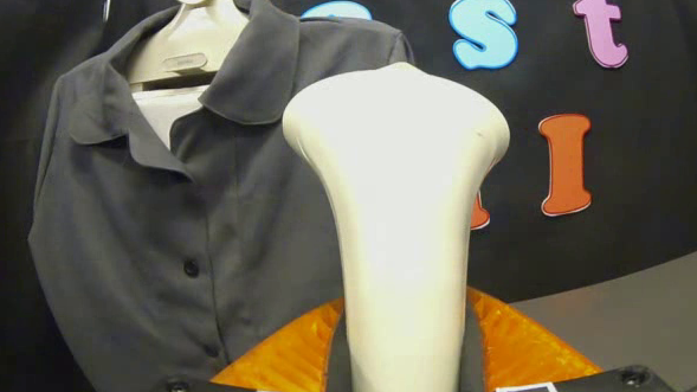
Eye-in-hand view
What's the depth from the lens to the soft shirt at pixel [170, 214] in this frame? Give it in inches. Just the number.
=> 13.4
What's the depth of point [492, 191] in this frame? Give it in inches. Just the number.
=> 40.6
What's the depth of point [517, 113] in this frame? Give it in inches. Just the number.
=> 39.4
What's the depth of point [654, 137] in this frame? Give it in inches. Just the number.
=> 37.7
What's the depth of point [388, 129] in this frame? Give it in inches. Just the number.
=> 5.1
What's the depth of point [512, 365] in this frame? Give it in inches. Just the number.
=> 3.5
